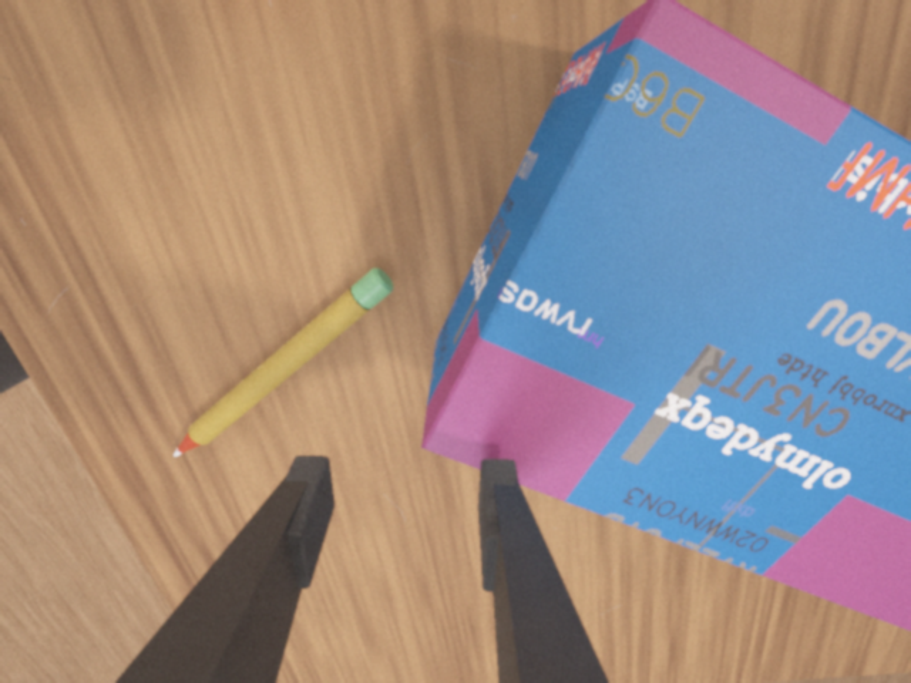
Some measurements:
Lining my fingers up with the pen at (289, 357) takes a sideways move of 4.8 centimetres to the left.
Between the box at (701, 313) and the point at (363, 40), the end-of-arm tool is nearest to the box at (701, 313).
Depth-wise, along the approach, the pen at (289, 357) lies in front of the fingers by 6.1 centimetres.
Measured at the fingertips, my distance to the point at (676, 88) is 9.8 centimetres.
